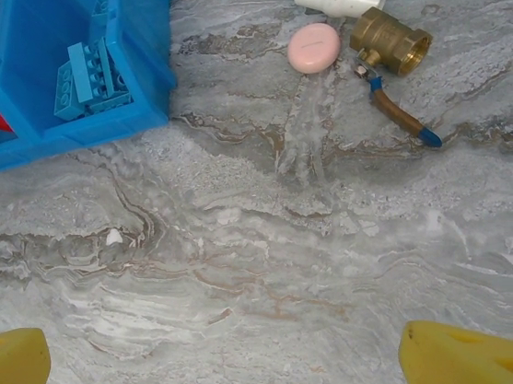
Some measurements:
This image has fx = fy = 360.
The pink disc at (x=315, y=47) relative to the end effector axis, up/down, as seen from the wrist camera?
(a) 0.063 meters down
(b) 0.063 meters up
b
Determine if the end effector, advanced 0.6 meters along its pointing direction, would still be short of the bin at (x=63, y=136).
(a) Yes
(b) No
b
What left/right and up/down correction puts the brass-coloured valve at (x=390, y=42) dead ahead of the jaws?
(a) 0.139 meters to the left and 0.068 meters down
(b) 0.139 meters to the left and 0.068 meters up
(c) 0.139 meters to the right and 0.068 meters down
(d) 0.139 meters to the right and 0.068 meters up
d
Which direction, left or right, aligns the end effector with the pink disc at (x=315, y=47)?
(a) right
(b) left
a
Does the end effector need a leftward or rightward shift to align with the bin at (x=63, y=136)?
(a) left
(b) right
a
How far ahead of the fingertips is the pink disc at (x=315, y=47), measured along the gripper's pointing direction?
(a) 0.294 meters
(b) 0.180 meters
a
